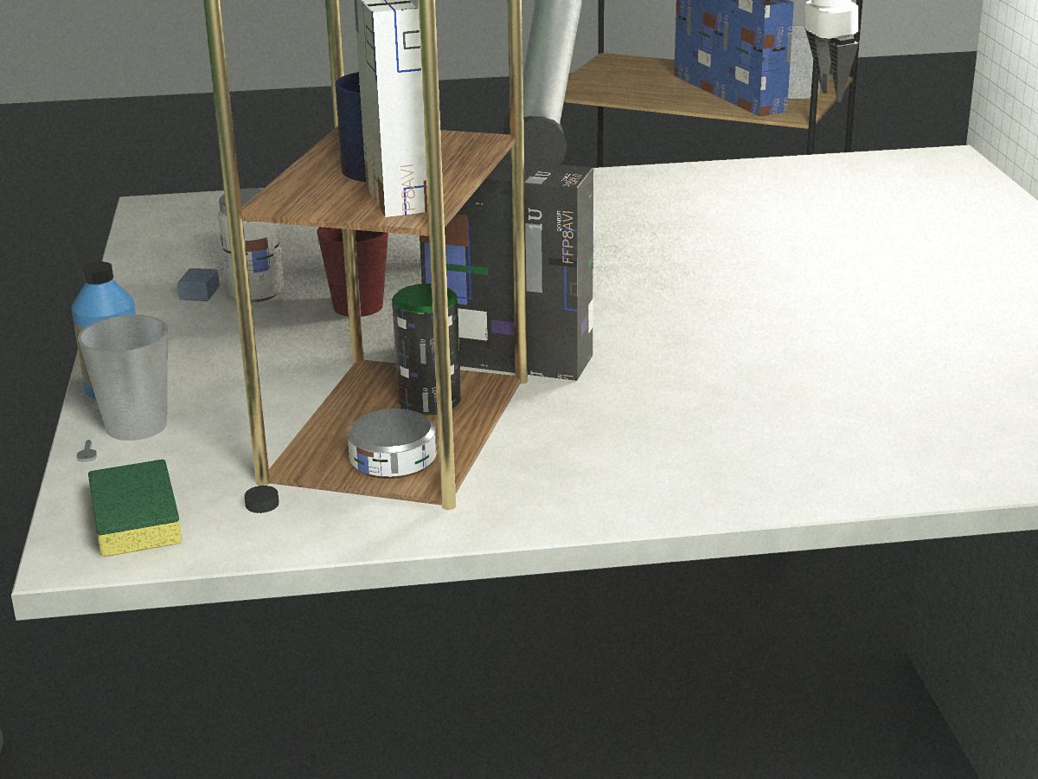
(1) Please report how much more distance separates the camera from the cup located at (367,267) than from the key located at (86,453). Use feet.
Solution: Roughly 0.8 ft.
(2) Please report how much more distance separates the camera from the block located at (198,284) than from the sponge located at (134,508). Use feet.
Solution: Roughly 1.5 ft.
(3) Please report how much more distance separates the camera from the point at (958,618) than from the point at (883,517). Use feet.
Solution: Roughly 3.7 ft.
